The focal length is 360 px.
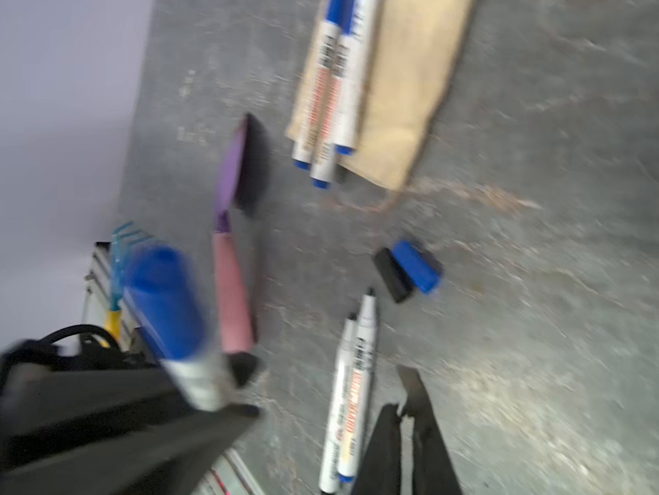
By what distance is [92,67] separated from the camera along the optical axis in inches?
22.68

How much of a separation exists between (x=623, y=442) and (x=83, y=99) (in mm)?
711

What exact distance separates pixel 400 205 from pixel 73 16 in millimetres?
557

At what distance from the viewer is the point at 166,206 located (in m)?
0.504

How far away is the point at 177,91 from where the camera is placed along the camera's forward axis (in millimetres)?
487

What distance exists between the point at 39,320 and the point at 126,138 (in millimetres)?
317

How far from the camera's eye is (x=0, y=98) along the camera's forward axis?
0.552 m

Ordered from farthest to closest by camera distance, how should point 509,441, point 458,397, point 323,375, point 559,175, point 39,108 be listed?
1. point 39,108
2. point 323,375
3. point 458,397
4. point 509,441
5. point 559,175

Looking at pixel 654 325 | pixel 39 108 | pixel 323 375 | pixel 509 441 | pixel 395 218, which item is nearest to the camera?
pixel 654 325

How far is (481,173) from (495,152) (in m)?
0.013

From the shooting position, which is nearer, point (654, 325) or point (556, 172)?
point (654, 325)

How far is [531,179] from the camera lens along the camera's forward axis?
0.563 feet

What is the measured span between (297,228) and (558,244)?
206 millimetres

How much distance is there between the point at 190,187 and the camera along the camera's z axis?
45.9cm

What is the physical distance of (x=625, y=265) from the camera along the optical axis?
14.2 cm

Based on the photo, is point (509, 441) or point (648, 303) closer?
point (648, 303)

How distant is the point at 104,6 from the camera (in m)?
0.550

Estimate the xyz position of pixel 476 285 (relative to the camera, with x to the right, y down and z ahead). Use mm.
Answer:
(86, 21, 196)

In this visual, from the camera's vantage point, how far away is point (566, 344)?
162mm

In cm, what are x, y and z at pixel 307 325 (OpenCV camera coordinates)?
(-1.4, 5.8, 30.5)

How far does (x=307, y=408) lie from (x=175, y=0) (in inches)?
19.56

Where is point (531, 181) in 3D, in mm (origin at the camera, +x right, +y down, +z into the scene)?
(107, -32, 172)
